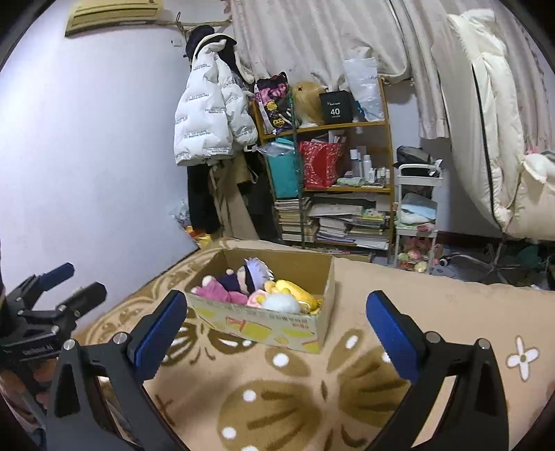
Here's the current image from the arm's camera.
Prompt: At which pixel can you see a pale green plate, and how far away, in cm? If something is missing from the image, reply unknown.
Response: unknown

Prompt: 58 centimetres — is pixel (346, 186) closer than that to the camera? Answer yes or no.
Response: no

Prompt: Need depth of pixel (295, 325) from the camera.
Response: roughly 28.3 centimetres

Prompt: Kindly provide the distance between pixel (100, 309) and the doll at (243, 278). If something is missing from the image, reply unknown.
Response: roughly 123.5 centimetres

